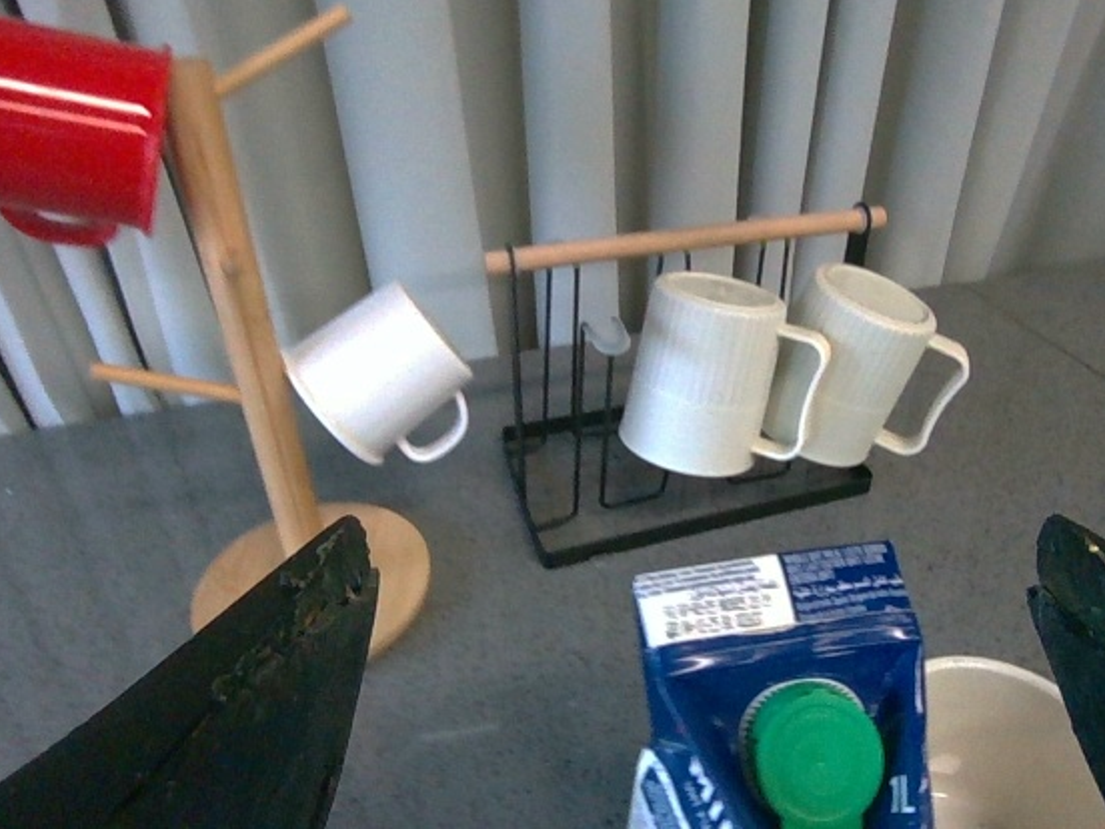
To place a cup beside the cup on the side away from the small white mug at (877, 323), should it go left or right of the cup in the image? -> left
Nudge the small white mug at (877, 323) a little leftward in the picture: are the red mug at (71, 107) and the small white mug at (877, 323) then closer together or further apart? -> closer together
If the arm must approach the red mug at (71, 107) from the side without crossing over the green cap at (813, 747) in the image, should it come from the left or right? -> left
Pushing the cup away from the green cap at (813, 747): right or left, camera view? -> left
